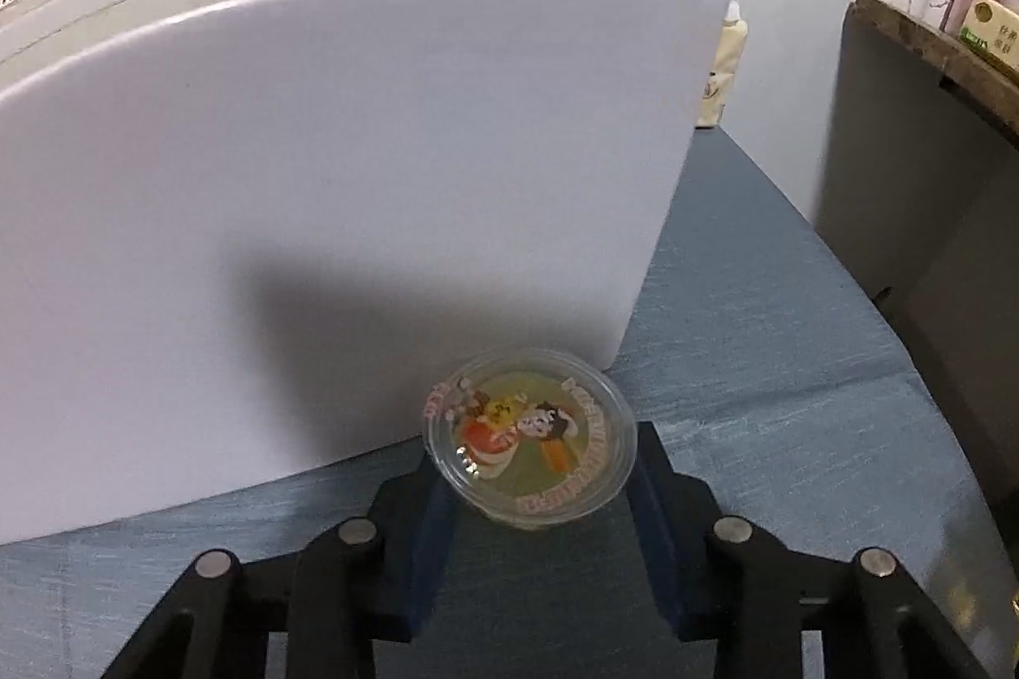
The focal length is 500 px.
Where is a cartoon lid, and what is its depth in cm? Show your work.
Location: (529, 431)
Endpoints: (453, 484), (614, 386)
Size in the image = sqrt((614 - 453)**2 + (484 - 386)**2) = 188 px
True size ~ 4.3 cm
Distance from the camera = focal length * true size / size in the image = 500 * 4.3 / 188 = 11.4 cm
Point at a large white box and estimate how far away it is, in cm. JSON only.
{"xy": [205, 259], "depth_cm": 6.3}
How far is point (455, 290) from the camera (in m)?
0.097
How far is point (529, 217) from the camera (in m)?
0.092
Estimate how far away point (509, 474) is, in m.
0.102
